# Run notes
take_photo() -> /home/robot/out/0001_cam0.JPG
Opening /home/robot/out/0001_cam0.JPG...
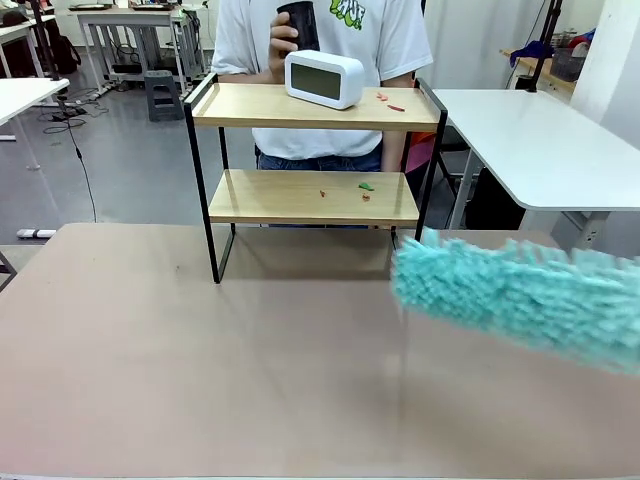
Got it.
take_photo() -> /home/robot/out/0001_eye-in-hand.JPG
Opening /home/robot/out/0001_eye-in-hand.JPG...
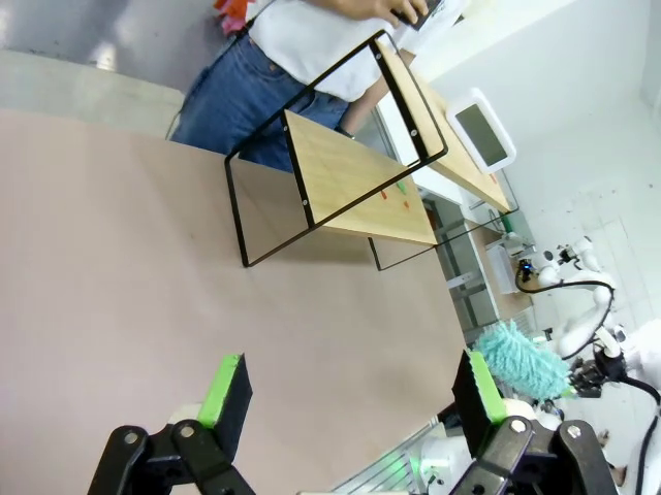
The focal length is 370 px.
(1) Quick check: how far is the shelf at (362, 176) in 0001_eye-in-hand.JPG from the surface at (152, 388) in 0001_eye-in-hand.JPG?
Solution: 48.0cm
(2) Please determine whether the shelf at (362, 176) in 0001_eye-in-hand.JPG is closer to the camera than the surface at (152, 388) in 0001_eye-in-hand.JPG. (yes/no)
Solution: no
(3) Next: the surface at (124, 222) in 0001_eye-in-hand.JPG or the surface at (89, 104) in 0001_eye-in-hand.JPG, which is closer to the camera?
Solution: the surface at (124, 222) in 0001_eye-in-hand.JPG
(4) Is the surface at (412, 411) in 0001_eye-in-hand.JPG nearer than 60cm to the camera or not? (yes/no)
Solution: no
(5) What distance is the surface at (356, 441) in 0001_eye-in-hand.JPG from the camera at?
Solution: 64.2cm
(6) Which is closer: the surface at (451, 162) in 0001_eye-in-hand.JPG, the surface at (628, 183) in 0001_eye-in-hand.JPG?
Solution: the surface at (451, 162) in 0001_eye-in-hand.JPG
